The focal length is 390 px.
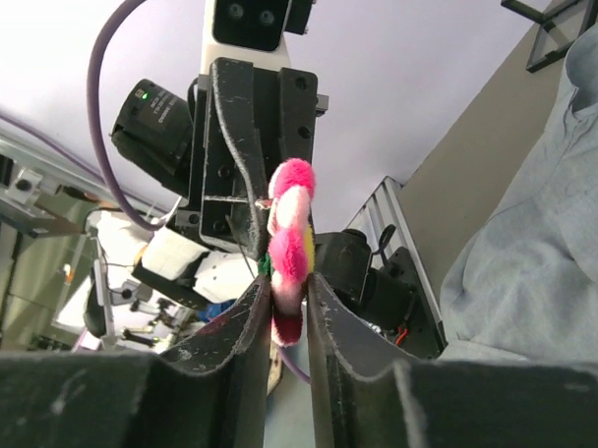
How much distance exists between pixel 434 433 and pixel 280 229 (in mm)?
96

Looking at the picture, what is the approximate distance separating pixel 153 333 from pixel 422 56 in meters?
2.690

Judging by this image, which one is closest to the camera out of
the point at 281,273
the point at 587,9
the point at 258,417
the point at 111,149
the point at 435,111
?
the point at 258,417

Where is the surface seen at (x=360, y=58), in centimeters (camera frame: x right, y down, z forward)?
(9.7, -26.1, 60.6)

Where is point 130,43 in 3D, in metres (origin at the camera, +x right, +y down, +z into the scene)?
(-0.264, -0.283, 0.601)

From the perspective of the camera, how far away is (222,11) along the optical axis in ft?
0.710

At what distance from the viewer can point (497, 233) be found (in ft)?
1.205

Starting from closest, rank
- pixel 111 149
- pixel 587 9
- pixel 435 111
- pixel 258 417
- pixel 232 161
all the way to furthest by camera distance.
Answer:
1. pixel 258 417
2. pixel 232 161
3. pixel 587 9
4. pixel 435 111
5. pixel 111 149

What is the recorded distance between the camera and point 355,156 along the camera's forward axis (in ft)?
2.301

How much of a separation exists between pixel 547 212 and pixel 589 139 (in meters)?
0.069

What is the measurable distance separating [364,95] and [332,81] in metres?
0.058

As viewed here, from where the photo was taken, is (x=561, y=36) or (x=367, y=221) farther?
(x=367, y=221)

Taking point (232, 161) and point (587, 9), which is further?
point (587, 9)

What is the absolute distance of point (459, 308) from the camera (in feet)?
1.225

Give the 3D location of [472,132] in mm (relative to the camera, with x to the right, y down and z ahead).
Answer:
(238, -126, 526)

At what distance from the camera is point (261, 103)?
220mm

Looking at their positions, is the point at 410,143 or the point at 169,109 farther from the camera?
the point at 410,143

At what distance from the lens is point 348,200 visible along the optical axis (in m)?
0.755

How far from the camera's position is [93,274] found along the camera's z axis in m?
0.666

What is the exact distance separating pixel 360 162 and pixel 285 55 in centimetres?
48.1

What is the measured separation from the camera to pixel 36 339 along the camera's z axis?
418.1 centimetres

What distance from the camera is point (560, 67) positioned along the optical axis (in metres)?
0.422

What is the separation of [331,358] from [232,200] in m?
0.135
